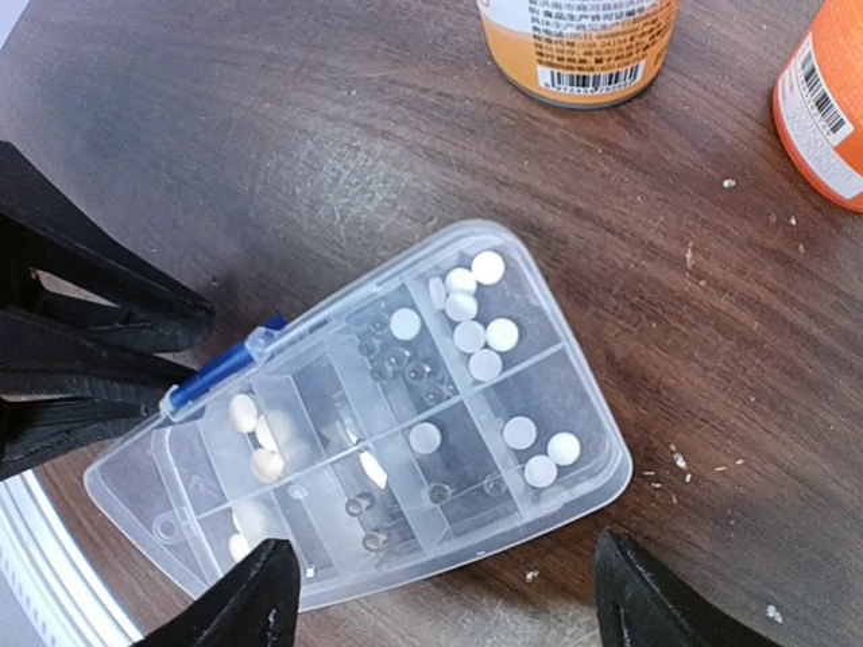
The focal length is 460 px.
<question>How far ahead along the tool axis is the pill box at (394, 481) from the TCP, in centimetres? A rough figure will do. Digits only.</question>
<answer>2</answer>
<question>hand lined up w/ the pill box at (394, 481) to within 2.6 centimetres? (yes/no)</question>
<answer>Yes.</answer>
